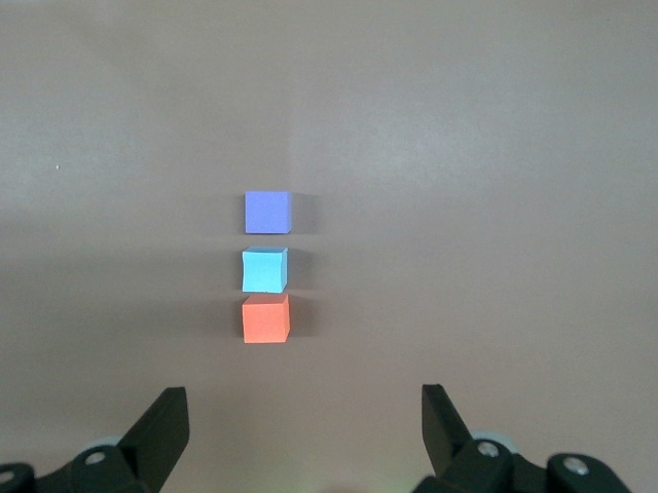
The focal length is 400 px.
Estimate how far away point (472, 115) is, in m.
0.602
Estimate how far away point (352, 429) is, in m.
0.679
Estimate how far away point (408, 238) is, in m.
0.631
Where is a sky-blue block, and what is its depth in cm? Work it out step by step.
Position in the image: (263, 262)
Opposite edges: (263, 291), (265, 247)
Size in pixels = √((265 − 263)² + (291 − 247)²) = 44 px
Actual size ≈ 6.5 cm
Distance = focal length × actual size / size in pixels = 400 × 6.5 / 44 = 59.1 cm
